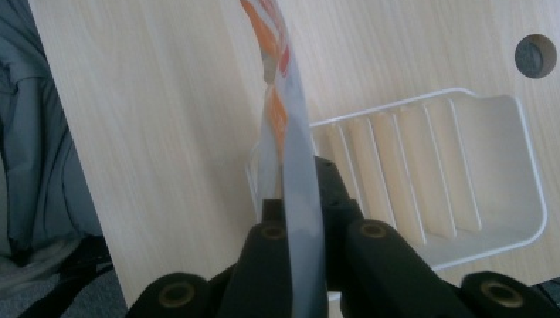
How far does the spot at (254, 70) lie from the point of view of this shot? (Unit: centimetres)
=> 32.9cm.
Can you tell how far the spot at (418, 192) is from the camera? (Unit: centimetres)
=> 30.3cm.
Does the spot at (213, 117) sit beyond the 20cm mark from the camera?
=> Yes.
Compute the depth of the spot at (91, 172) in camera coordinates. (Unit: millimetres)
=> 323mm.
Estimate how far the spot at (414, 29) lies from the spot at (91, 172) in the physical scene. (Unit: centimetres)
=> 38.2cm.
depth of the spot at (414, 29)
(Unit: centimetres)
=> 33.9cm.
